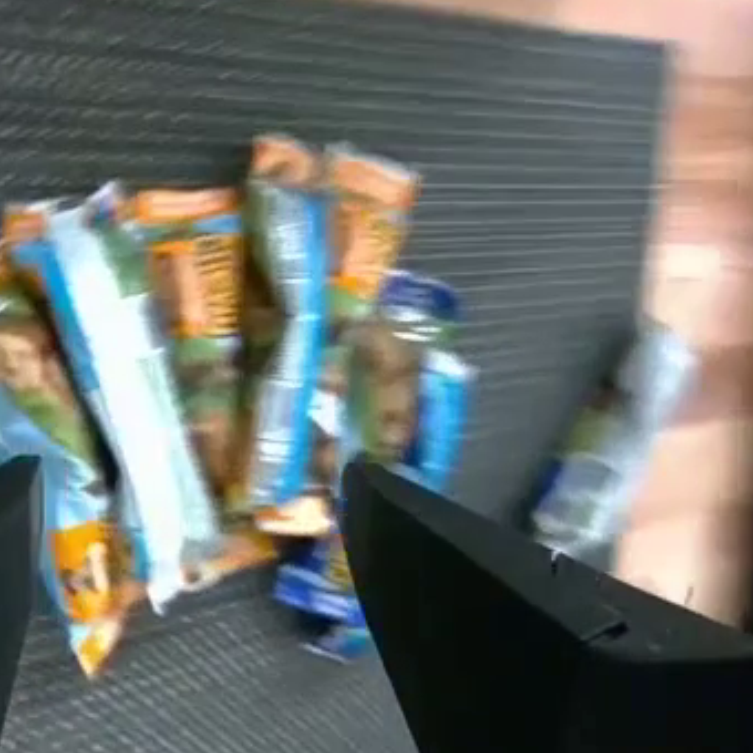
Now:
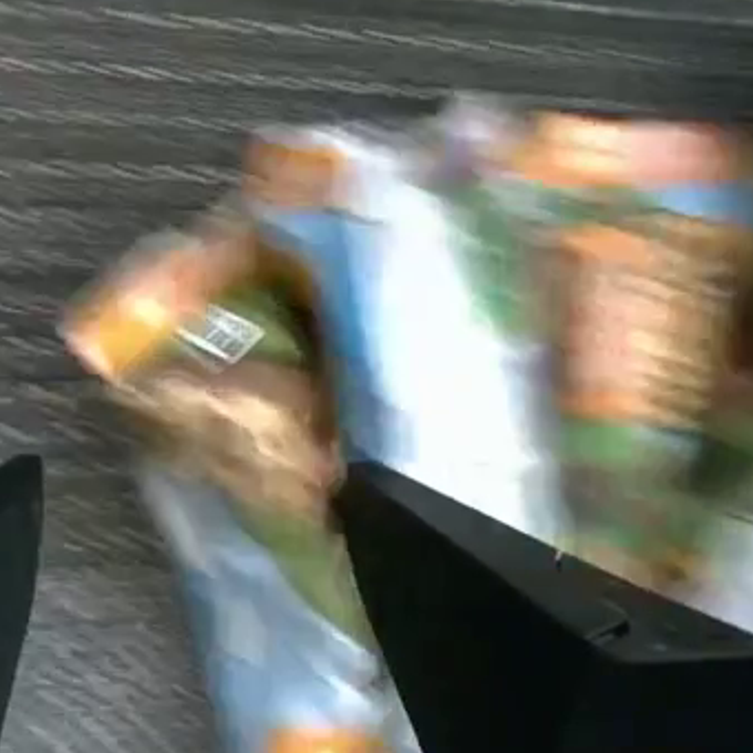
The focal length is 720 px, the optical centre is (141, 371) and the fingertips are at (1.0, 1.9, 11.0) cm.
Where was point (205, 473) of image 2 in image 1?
out of view
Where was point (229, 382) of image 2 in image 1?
[0, 328]
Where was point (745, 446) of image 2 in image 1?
[262, 342]
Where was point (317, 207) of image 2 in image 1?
[36, 243]
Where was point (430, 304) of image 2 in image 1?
[100, 287]
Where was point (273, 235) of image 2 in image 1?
[17, 257]
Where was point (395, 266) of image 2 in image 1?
[77, 269]
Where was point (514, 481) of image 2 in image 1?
[158, 376]
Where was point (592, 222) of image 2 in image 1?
[170, 239]
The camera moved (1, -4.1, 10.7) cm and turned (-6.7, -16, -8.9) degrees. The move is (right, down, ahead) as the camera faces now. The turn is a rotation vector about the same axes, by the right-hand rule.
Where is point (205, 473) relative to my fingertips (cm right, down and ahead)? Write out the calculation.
Same point in image 1: out of view, so can't triangulate
Depth ≈ 11.8 cm
Right of the camera = (x - centre x) × depth / focal length = (205 - 141) × 11.8 / 720 = 1.0 cm
Down from the camera = (y - centre y) × depth / focal length = (473 - 371) × 11.8 / 720 = 1.7 cm
Offset = (right, down, depth) - fingertips = (1.0, 1.7, 11.8) - (1.0, 1.9, 11.0) = (0.0, -0.2, 0.8) cm
Would closing now pinch that exact spot? maybe
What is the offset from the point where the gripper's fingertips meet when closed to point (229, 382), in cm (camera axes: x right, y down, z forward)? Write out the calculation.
Same point in image 1: (0, 328)
Lens distortion: small
Corrected for the turn = (0, 328) rotated by (6.7, 16, 8.9) degrees = (217, 238)
Parallax in y = 238 - 382 = -144 px
Pixels from centre = 238 - 371 = -133 px
Depth = (focal length × move down - pixels from centre × move ahead) / parallax = (720 × (-4.1) - (-133) × 10.7) / (-144) = (-2952 - (-1423.1)) / (-144) = -1528.9 / (-144) = 10.6 cm
Right of the camera = (x - centre x) × depth / focal length = (229 - 141) × 10.6 / 720 = 1.3 cm
Down from the camera = (y - centre y) × depth / focal length = (382 - 371) × 10.6 / 720 = 0.2 cm
Offset = (right, down, depth) - fingertips = (1.3, 0.2, 10.6) - (1.0, 1.9, 11.0) = (0.3, -1.7, -0.4) cm
Would closing now pinch that exact spot? maybe
